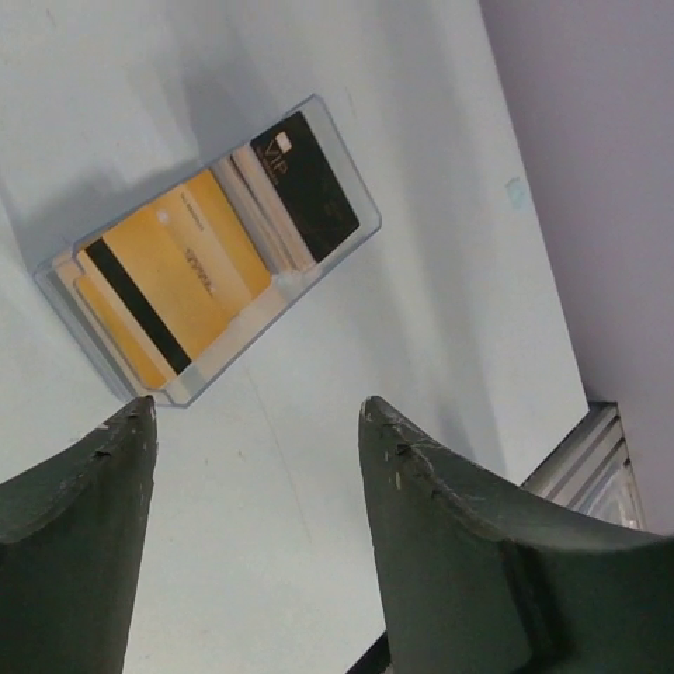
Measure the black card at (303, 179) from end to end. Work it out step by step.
Physical size ≈ 8.4 cm
Edge pixels: (274, 126), (339, 244)
Size in pixels = √((339 - 274)² + (244 - 126)²) = 135 px
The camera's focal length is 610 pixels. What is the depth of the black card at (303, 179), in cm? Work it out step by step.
Depth = focal length × physical size / size in pixels = 610 × 8.4 / 135 = 38.0 cm
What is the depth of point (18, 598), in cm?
6.7
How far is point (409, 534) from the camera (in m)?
0.099
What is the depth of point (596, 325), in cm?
70.5
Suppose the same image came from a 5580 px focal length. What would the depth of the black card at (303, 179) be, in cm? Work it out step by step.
Depth = focal length × physical size / size in pixels = 5580 × 8.4 / 135 = 347.2 cm
